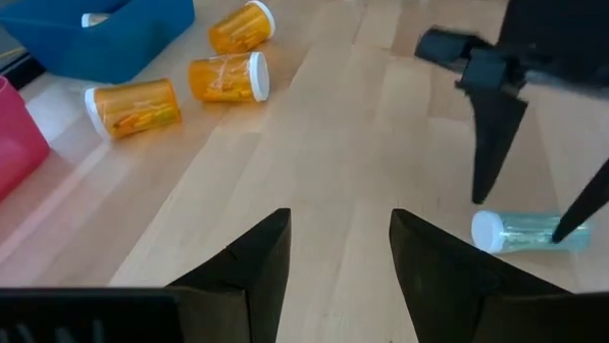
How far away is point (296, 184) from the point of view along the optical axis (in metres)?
0.265

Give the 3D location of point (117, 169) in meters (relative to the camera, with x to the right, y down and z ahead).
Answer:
(-0.159, -0.001, 0.283)

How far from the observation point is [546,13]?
13.1 cm

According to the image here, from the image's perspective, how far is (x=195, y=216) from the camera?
24.8 centimetres

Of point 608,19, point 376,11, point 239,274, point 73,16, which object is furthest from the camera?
point 376,11

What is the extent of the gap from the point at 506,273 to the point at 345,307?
14.9 centimetres

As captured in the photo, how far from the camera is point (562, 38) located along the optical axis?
0.424 feet

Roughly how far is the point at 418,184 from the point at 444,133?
0.226 ft

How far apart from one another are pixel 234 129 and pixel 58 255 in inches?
6.54

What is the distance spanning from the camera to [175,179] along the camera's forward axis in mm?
273

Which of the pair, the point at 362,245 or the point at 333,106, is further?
the point at 333,106

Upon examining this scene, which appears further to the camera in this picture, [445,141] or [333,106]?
[333,106]

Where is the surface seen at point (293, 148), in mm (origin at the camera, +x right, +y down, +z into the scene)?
(-10, -20, 292)

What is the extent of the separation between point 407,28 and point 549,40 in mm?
333

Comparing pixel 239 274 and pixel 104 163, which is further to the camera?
pixel 104 163

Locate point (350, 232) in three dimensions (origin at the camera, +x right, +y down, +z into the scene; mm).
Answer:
(33, 43, 234)

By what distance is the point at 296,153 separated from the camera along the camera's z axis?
0.288 m

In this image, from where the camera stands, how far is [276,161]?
282 millimetres

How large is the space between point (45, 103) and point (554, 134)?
0.506 meters

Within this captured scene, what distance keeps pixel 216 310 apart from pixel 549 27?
161mm

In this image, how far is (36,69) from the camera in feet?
1.268

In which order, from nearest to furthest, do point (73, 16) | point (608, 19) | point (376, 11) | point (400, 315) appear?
point (608, 19) → point (400, 315) → point (73, 16) → point (376, 11)

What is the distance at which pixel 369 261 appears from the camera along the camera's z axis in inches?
8.59
